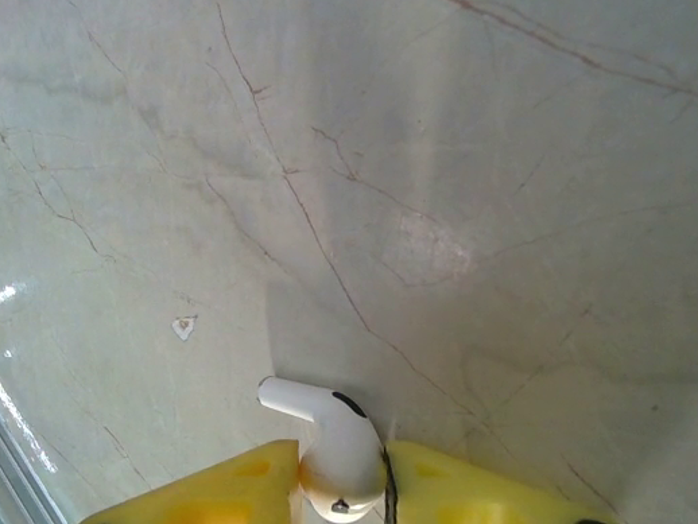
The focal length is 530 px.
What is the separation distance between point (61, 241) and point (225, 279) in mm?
72

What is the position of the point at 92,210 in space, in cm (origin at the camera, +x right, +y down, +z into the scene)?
(-6.7, -1.3, 13.6)

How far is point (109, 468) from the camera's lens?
177 mm

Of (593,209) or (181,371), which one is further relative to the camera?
(181,371)

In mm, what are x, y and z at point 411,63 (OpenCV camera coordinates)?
(8, -27, 73)

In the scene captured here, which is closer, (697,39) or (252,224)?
(697,39)

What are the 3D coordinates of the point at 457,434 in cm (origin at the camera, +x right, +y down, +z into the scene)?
(1.7, 2.8, 8.5)

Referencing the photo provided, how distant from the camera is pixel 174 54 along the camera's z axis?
0.101 metres

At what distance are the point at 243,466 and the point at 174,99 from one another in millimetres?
70

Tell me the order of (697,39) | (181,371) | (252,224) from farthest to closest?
(181,371)
(252,224)
(697,39)

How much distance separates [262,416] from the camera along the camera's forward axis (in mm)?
116

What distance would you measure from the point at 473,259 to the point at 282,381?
0.051 metres

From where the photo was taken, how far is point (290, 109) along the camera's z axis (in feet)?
0.287

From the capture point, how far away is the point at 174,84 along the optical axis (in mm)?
103

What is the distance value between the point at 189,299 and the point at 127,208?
0.028 metres

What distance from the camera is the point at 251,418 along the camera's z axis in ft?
0.387

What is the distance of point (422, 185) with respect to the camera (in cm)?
7.7

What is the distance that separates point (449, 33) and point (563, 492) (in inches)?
2.59

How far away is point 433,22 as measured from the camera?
0.227 ft

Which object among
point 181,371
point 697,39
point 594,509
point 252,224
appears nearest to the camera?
point 697,39

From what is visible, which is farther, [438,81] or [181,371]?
[181,371]

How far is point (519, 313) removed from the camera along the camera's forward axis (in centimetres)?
7.3

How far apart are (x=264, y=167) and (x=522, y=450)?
2.47 inches
